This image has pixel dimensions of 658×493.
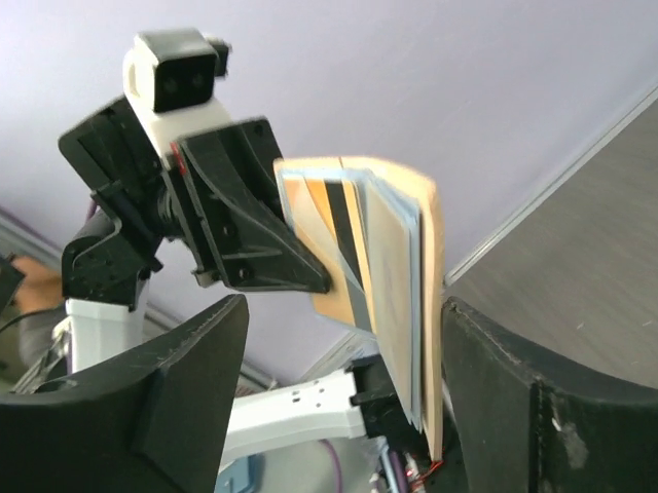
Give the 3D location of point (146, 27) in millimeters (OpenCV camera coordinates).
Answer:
(-234, -282, 581)

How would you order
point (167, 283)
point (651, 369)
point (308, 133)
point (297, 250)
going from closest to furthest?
1. point (297, 250)
2. point (651, 369)
3. point (308, 133)
4. point (167, 283)

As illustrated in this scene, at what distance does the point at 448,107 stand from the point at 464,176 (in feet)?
0.39

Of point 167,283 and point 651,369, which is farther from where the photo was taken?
point 167,283

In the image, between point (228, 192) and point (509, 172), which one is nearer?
point (228, 192)

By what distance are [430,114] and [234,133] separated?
0.47 m

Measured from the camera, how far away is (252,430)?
1.558 ft

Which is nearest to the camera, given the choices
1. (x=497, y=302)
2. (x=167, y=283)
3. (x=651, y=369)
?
(x=651, y=369)

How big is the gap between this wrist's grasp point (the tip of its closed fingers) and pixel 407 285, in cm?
2.5

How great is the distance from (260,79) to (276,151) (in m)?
0.39

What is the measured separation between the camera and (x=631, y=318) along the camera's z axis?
45.2cm

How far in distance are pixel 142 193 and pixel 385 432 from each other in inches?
13.36

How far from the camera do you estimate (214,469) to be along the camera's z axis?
0.12 meters

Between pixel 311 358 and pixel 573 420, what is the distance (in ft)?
2.70

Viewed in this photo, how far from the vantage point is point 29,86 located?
0.60m

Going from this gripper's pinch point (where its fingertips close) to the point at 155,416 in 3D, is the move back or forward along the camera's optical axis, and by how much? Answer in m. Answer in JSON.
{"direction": "back", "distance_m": 0.067}

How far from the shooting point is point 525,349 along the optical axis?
0.308ft

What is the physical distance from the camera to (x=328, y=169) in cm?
21.7

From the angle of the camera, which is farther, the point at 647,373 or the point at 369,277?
the point at 647,373

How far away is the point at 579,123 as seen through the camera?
0.72m

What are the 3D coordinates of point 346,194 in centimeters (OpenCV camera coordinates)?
(0.9, -2.4, 20.9)

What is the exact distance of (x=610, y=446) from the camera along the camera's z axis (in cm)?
5.2

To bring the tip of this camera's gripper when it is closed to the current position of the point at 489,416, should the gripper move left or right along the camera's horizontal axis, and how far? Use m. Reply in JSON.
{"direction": "right", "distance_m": 0.032}

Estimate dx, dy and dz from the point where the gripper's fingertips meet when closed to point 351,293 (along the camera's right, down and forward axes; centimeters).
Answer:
(0.8, 0.5, 8.4)

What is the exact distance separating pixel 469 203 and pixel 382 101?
23.7 centimetres

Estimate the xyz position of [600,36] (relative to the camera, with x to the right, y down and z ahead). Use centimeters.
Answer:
(41.7, -32.2, 66.0)

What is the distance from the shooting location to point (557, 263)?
1.879 ft
